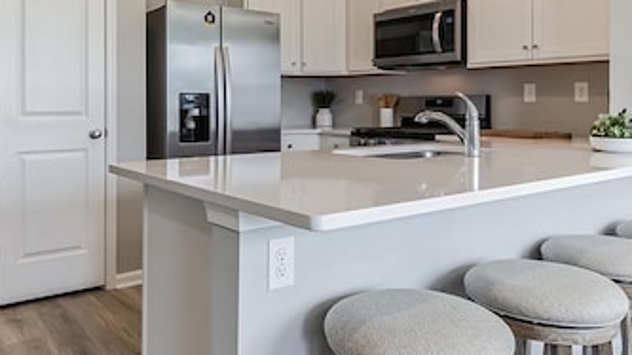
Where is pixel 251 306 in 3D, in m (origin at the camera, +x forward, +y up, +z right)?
(1.41, -0.31, -0.16)

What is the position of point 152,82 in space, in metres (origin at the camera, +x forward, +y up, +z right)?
(3.60, 0.62, -1.07)

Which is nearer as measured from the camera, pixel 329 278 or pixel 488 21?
pixel 329 278

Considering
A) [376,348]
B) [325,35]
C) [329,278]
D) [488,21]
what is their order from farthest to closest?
[325,35], [488,21], [329,278], [376,348]

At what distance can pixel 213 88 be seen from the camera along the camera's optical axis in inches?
145

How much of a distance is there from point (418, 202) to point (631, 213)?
5.74ft

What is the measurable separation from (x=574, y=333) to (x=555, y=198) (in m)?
0.79

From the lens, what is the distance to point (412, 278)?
179 cm

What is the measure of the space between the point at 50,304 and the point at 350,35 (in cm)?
304

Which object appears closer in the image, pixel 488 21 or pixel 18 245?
pixel 18 245

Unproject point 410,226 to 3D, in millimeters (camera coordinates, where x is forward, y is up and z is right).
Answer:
(1757, -138, 269)

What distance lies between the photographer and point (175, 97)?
3.50 metres

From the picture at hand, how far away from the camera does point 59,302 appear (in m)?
3.15

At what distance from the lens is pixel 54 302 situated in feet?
10.3

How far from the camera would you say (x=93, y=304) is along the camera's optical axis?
10.4 ft

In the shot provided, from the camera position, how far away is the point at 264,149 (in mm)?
4057

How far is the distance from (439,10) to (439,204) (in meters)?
2.88

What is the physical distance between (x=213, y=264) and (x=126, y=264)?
90.5 inches

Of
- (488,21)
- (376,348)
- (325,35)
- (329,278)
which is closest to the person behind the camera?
(376,348)

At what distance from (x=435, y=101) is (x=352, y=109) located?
1.00 meters

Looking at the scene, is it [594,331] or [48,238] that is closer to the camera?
[594,331]

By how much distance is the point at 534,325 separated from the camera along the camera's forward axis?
62.5 inches

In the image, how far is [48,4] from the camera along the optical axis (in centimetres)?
299
